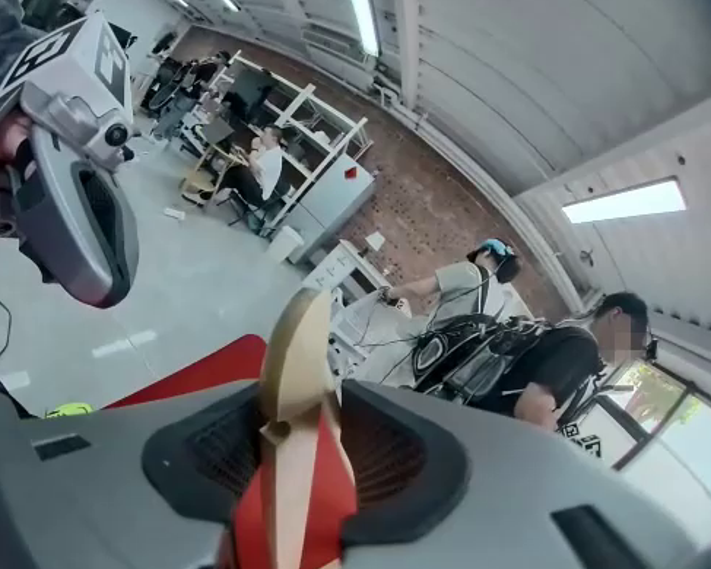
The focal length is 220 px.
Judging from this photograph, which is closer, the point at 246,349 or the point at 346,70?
the point at 246,349

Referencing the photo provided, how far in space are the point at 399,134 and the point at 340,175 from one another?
1321mm

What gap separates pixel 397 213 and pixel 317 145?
154.6cm

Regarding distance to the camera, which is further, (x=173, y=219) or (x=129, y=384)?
(x=173, y=219)

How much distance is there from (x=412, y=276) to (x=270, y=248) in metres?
2.069

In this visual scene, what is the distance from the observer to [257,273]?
218.1 centimetres

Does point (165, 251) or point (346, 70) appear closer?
point (165, 251)

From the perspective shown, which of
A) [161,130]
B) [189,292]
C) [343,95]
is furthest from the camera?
[343,95]

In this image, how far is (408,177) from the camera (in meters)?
3.143

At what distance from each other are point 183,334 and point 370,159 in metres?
3.336

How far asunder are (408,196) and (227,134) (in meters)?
2.538

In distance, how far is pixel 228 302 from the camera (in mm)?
1553

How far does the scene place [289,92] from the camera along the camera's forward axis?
2.798m

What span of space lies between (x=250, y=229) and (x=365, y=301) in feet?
6.696

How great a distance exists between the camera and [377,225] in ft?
10.934

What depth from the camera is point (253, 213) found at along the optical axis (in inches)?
107.74

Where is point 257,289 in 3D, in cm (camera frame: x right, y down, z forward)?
(-93.9, 5.5, 200.1)

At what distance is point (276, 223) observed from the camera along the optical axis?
288.9 cm

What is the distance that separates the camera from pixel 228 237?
215.3 centimetres

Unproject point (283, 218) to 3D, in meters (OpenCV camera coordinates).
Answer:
(-0.974, -0.931, 2.882)

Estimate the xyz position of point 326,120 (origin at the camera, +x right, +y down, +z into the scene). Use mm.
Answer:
(-366, -2636, 3039)

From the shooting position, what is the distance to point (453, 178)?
3038mm

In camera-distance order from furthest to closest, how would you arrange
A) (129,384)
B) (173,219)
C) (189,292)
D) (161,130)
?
(161,130), (173,219), (189,292), (129,384)
